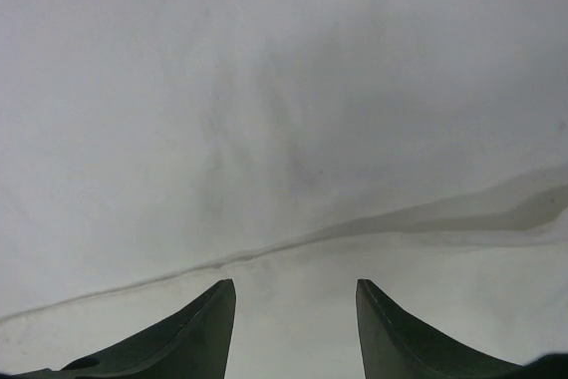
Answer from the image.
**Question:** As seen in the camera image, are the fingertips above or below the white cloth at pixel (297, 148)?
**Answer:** Below.

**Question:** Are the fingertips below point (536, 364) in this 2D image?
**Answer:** No.

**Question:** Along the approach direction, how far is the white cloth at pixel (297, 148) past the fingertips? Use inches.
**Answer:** 3 inches.

